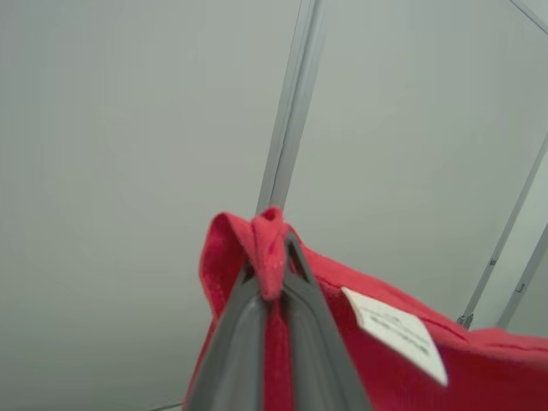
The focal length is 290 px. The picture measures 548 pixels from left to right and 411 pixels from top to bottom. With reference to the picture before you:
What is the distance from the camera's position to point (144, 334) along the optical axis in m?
0.360

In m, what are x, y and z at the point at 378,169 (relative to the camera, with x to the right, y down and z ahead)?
(0.140, -0.048, 0.381)

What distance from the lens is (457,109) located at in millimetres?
382

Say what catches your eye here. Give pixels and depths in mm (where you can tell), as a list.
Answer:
- upright post (287, 123)
- pale panelled wall (82, 170): 271 mm
- white label (396, 335)

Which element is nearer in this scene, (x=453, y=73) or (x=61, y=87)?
(x=61, y=87)

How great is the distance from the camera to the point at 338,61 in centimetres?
33.7

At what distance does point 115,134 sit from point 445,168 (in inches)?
17.11

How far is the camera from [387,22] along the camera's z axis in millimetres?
327

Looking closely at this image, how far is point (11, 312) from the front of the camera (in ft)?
1.000

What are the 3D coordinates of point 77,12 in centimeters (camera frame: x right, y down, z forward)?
(-17.0, -16.7, 23.9)

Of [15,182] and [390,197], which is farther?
[390,197]

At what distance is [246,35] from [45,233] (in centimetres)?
28.8

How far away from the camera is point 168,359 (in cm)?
38.9

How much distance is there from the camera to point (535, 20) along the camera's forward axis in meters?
0.368

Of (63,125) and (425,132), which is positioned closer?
(63,125)

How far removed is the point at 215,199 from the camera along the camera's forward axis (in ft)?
1.040

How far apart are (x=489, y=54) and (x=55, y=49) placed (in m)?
0.496

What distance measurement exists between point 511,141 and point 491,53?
17.0 centimetres
